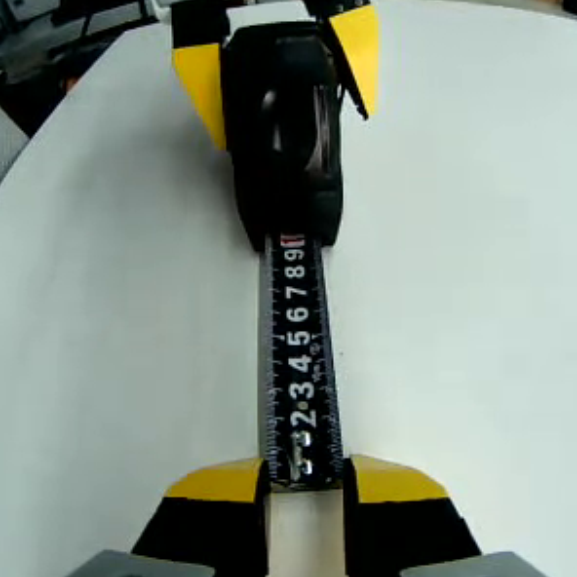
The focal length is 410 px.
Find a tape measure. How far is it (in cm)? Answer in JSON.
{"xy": [305, 455], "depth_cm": 11.1}
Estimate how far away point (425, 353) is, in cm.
14.8
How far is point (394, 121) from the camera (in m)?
0.249
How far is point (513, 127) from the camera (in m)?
0.242
